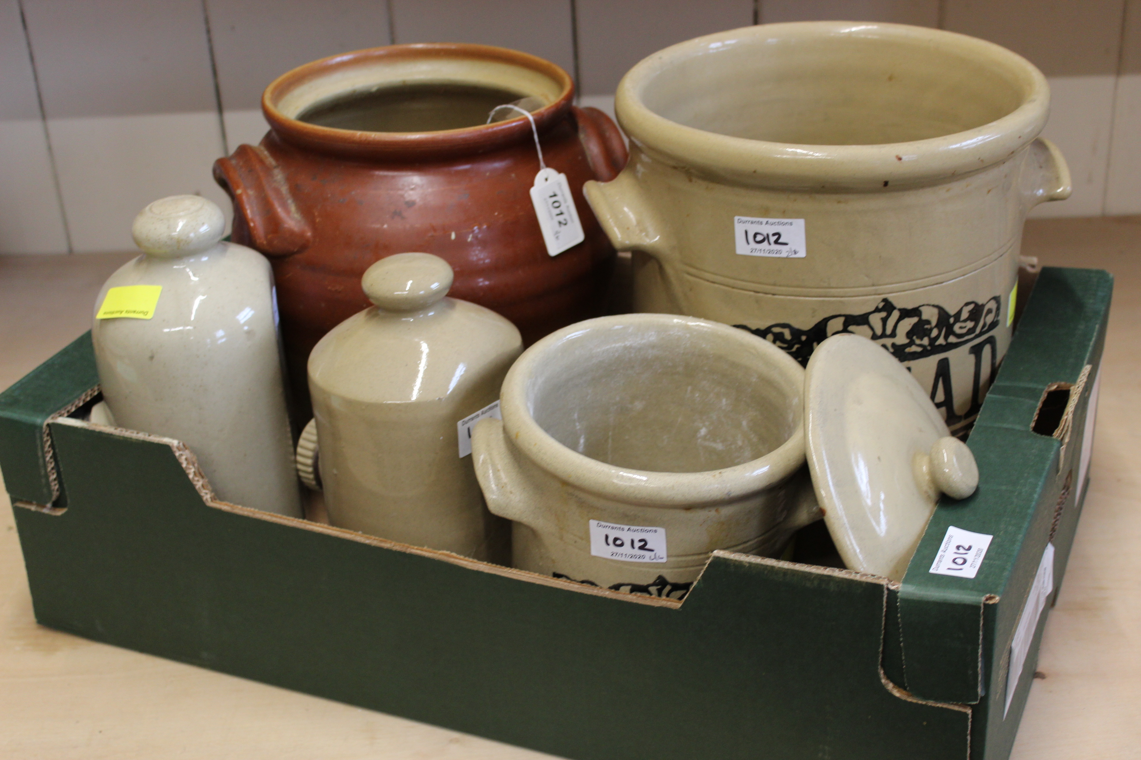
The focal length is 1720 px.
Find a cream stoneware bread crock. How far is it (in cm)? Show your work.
Location: (837, 189)
Edges: (632, 151), (1067, 196)
Apparent size = √((1067 − 632)² + (196 − 151)²) = 437 px
Real size ≈ 29.2 cm
Depth = focal length × real size / apparent size = 1720 × 29.2 / 437 = 114.9 cm
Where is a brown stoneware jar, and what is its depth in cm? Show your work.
Location: (420, 184)
Edges: (225, 188), (619, 171)
Apparent size = √((619 − 225)² + (188 − 171)²) = 394 px
Real size ≈ 28.8 cm
Depth = focal length × real size / apparent size = 1720 × 28.8 / 394 = 125.7 cm
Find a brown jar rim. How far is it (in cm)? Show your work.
Location: (414, 140)
Edges: (264, 113), (572, 97)
Apparent size = √((572 − 264)² + (113 − 97)²) = 308 px
Real size ≈ 22.1 cm
Depth = focal length × real size / apparent size = 1720 × 22.1 / 308 = 123.4 cm
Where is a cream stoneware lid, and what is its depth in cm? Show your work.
Location: (877, 454)
Edges: (848, 334), (903, 575)
Apparent size = √((903 − 848)² + (575 − 334)²) = 247 px
Real size ≈ 14.9 cm
Depth = focal length × real size / apparent size = 1720 × 14.9 / 247 = 103.8 cm
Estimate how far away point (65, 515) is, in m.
1.184
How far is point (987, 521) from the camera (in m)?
1.020
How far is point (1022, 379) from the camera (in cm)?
116.3
